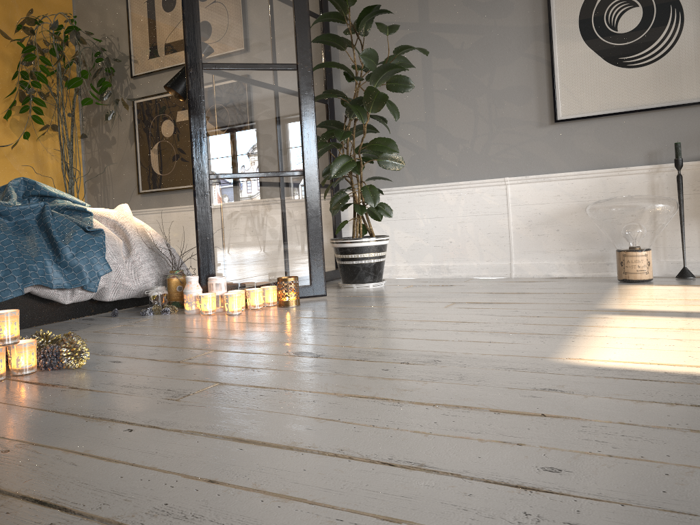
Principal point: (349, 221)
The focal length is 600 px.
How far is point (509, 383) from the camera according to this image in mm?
1411

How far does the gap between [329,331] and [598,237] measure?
1.91 metres

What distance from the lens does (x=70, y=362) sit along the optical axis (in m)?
1.81

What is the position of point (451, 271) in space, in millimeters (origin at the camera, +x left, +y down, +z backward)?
(-640, 319, -3813)

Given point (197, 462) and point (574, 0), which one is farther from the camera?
point (574, 0)

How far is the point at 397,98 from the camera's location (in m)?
3.97

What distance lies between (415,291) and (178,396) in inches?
74.8

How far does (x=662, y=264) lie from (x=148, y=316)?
2659mm

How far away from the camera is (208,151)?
3027 mm

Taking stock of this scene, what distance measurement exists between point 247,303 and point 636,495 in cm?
224

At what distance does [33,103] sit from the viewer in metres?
4.67

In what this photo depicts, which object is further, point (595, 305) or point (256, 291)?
point (256, 291)

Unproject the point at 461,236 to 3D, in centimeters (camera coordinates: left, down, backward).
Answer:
(-70, 10, -379)

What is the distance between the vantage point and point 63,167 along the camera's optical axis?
17.5ft

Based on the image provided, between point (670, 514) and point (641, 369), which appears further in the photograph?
point (641, 369)

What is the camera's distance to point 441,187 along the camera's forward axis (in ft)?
12.6

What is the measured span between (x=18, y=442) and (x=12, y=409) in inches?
11.1

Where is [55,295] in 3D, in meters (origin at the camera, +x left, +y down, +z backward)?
(1.33, 0.34, -2.73)

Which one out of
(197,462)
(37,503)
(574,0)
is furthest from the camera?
(574,0)

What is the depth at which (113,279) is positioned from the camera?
9.78 ft

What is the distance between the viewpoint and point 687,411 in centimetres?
115

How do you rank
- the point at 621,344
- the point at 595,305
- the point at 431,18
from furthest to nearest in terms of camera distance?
1. the point at 431,18
2. the point at 595,305
3. the point at 621,344

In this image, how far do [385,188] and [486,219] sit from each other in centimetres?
71
